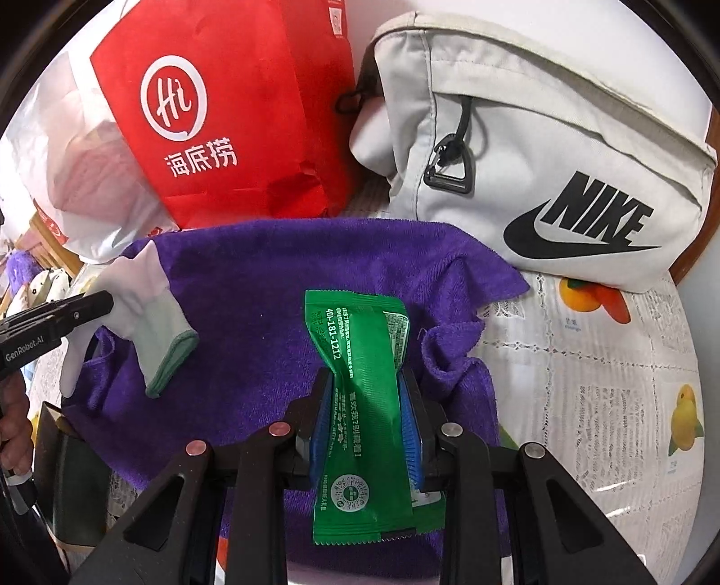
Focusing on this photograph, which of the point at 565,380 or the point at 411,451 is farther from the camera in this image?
the point at 565,380

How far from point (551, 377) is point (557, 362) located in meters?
0.013

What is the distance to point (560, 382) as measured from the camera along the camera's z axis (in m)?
0.148

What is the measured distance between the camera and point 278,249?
211mm

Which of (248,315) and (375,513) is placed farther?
(248,315)

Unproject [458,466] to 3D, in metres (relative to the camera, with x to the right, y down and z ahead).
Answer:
(0.023, 0.040, 0.059)

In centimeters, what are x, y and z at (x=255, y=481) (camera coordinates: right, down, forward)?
(-2.7, 4.2, 5.3)

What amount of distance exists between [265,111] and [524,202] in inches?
7.20

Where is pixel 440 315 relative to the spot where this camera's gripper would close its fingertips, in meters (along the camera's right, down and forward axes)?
(0.041, -0.031, 0.023)

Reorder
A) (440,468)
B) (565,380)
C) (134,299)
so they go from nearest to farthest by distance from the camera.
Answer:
1. (440,468)
2. (565,380)
3. (134,299)

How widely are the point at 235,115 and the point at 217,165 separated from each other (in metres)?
0.056

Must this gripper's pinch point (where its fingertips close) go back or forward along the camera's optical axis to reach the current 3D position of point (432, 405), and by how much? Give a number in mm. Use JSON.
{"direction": "back", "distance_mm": 39}

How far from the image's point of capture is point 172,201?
0.245 metres

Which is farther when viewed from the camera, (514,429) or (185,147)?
(185,147)

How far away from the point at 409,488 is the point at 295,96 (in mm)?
219

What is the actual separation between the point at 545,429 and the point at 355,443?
0.413 feet

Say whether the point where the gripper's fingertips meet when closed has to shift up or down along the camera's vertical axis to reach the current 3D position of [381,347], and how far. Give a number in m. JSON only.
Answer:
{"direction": "up", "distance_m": 0.019}

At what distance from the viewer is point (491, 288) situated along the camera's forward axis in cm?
17.0

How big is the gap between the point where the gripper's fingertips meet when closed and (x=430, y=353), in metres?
0.033

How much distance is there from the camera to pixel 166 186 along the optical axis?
22.4cm

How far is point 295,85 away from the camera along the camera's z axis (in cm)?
13.2

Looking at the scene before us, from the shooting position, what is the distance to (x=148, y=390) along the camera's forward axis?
15.6cm

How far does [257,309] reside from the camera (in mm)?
197

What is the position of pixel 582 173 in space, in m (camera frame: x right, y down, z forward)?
(0.133, -0.081, 0.116)

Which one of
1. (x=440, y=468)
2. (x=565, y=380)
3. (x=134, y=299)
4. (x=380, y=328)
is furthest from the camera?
(x=134, y=299)

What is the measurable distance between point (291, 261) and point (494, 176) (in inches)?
6.32

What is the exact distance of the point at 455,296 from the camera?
0.499ft
